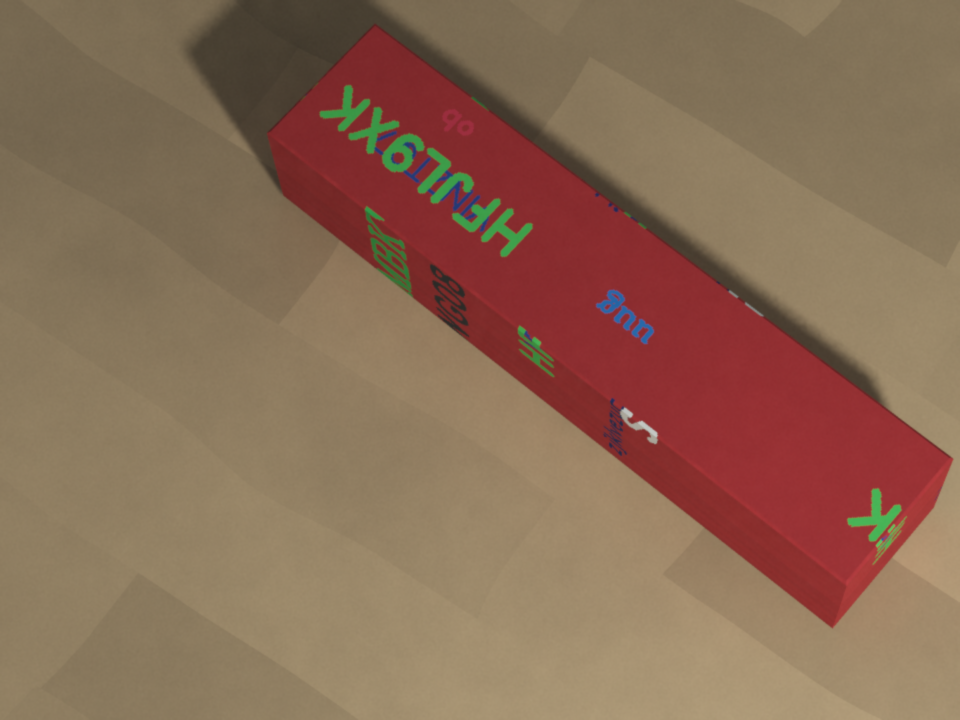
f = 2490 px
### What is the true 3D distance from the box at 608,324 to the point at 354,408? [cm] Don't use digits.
Eight centimetres

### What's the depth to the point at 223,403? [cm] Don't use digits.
Sixty-five centimetres

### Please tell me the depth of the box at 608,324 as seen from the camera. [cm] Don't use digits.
Sixty-one centimetres

